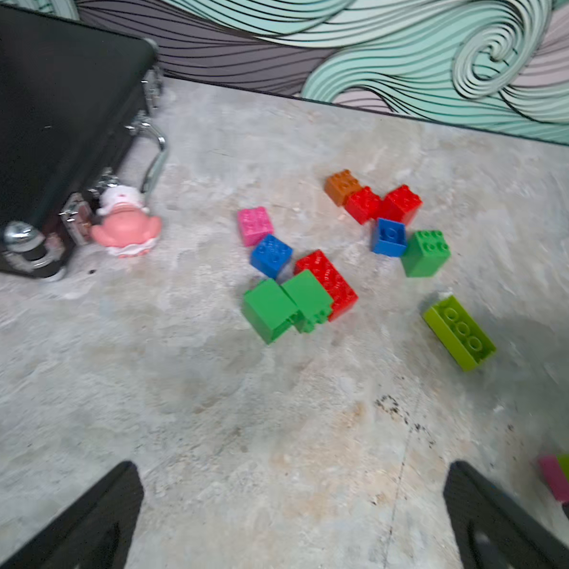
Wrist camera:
Q: how much to nudge the hand left or right for the long red brick at (329, 283)
A: Looks like 3.5 centimetres to the right.
Q: Left of the end effector or right of it, where's the upturned lime brick at (458, 332)?
A: That's right.
Q: What's the camera's distance to the upturned lime brick at (458, 332)?
A: 31.1 centimetres, roughly.
Q: How far is the long red brick at (329, 283) beyond where the jaws currently end, along the gripper axis?
A: 21.7 centimetres more.
